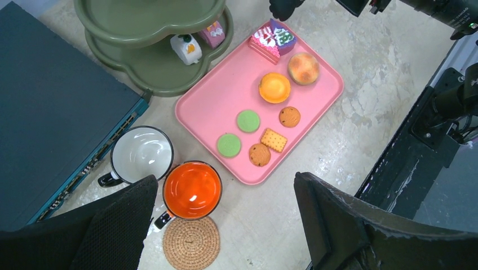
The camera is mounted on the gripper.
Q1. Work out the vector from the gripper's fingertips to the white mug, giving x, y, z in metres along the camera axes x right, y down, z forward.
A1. [-0.141, 0.003, 0.215]

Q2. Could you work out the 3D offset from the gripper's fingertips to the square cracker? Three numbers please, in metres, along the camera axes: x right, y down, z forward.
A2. [0.066, -0.019, 0.320]

